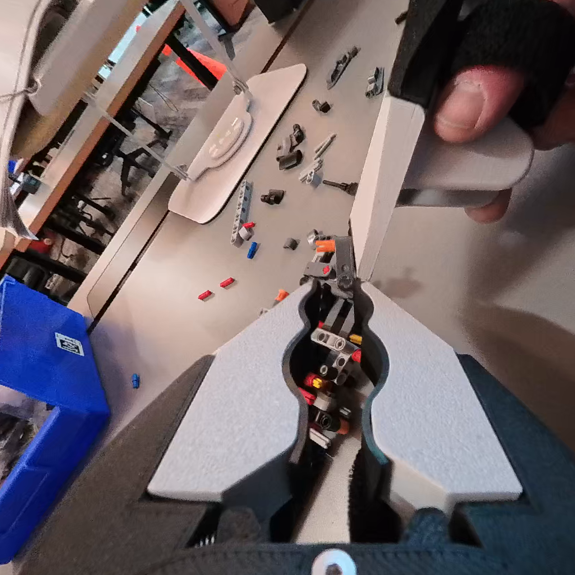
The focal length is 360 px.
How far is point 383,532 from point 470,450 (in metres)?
0.123

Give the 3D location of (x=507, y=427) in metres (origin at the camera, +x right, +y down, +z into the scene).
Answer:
(0.045, 0.029, 0.066)

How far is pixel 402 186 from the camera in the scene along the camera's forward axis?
0.138m

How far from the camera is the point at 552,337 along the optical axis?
143 mm

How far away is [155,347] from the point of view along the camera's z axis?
0.395 metres

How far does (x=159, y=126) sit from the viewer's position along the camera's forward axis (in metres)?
4.178

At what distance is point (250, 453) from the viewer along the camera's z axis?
68 mm

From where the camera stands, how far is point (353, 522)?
165 millimetres

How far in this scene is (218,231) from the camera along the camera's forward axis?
1.377 ft

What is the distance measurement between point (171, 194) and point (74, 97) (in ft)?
0.673

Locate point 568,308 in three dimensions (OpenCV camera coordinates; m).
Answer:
(0.125, 0.010, 0.144)

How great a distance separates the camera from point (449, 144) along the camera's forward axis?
0.132 metres

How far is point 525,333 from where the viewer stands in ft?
0.497

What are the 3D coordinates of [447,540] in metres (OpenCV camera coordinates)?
(0.025, 0.039, 0.050)
